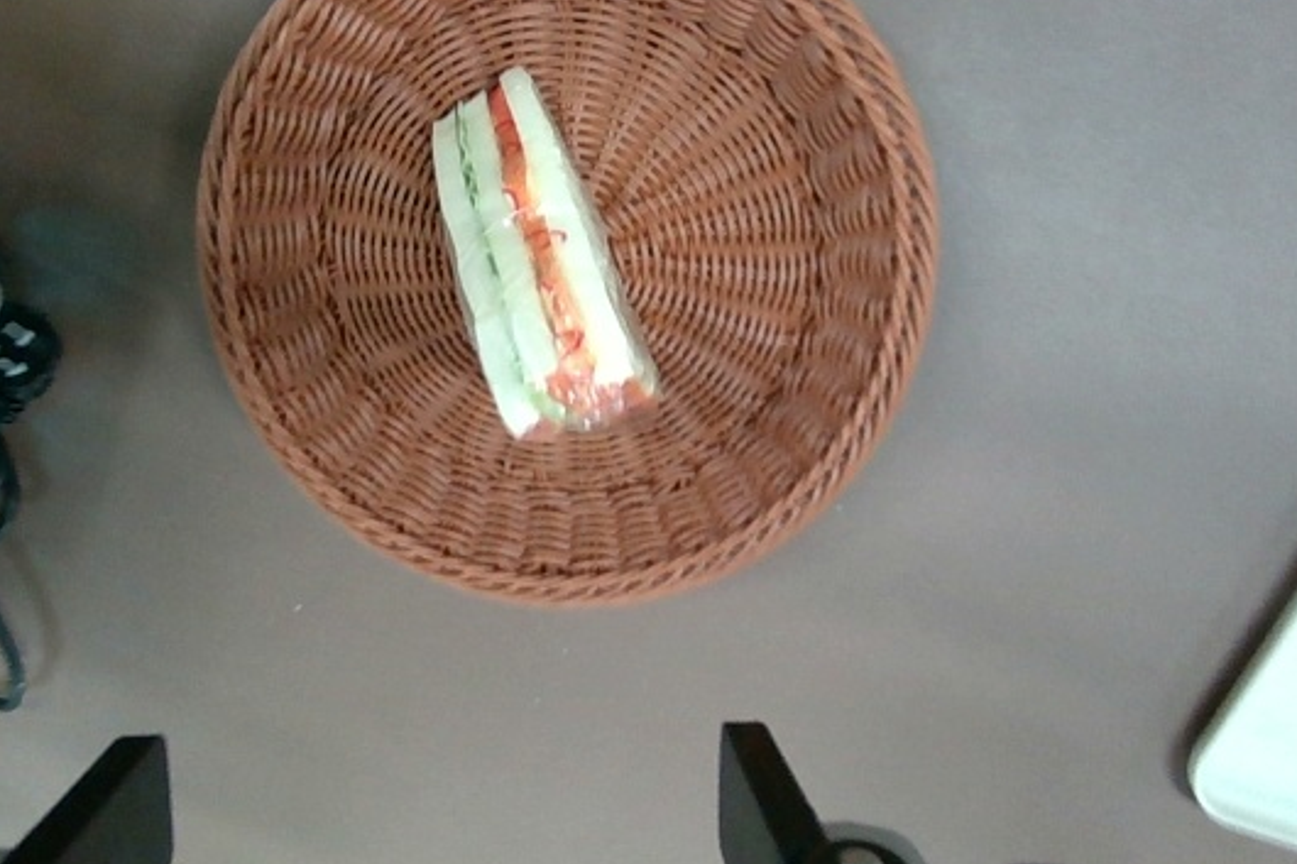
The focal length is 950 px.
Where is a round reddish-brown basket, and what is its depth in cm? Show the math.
Pixel: (776, 126)
Edges: (199, 234), (936, 234)
Size in pixels = 936 − 199 = 737 px
True size ≈ 28.9 cm
Distance = focal length × true size / size in pixels = 950 × 28.9 / 737 = 37.3 cm
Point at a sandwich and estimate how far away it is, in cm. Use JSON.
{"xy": [539, 260], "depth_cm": 33.0}
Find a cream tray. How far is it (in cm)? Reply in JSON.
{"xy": [1295, 735], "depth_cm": 47.6}
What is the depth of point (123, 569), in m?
0.50
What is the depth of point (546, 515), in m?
0.44
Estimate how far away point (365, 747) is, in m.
0.52
